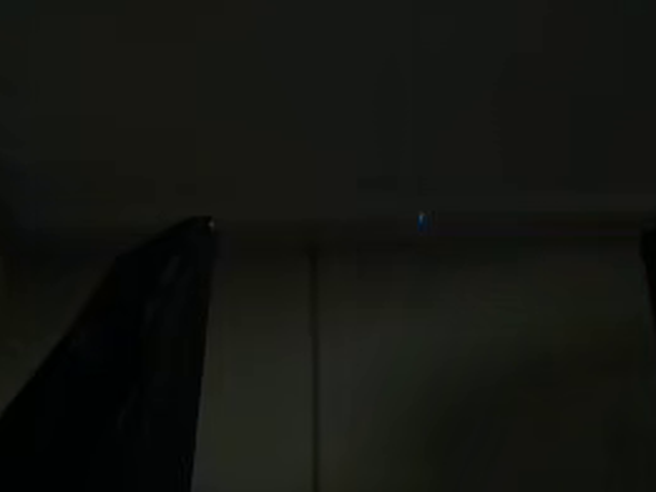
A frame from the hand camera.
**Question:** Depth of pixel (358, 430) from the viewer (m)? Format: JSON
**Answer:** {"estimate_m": 0.657}

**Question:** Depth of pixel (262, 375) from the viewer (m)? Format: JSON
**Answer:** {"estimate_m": 0.665}

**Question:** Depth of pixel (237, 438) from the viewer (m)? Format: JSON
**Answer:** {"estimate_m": 0.656}

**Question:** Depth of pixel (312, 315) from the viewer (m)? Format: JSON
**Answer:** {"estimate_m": 0.674}

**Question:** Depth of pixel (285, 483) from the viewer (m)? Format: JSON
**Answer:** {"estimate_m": 0.651}

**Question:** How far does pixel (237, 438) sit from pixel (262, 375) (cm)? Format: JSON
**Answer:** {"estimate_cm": 4.2}

